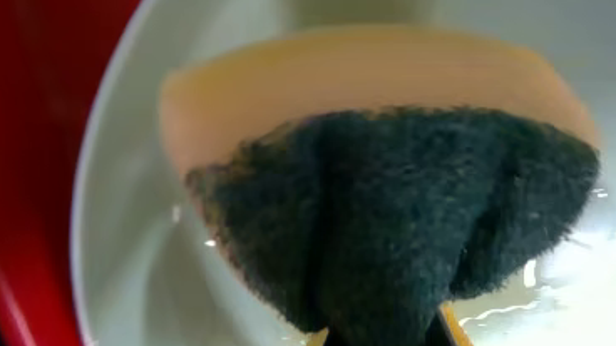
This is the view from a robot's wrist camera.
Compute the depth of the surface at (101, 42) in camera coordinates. 10.1 cm
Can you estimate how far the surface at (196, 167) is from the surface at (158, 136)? 1.7 cm
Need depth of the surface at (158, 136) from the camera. 10.5 cm
